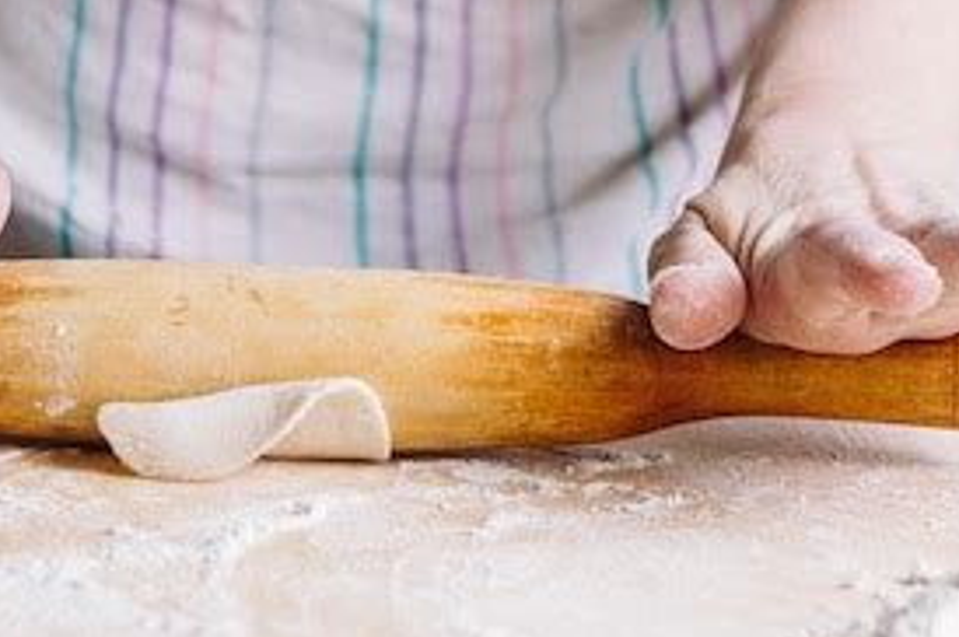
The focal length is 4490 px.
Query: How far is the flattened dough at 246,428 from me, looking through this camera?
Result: approx. 1.21 m
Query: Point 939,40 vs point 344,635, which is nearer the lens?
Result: point 344,635
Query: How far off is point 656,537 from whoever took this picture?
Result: approx. 1.15 m
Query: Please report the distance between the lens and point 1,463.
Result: approx. 1.23 m
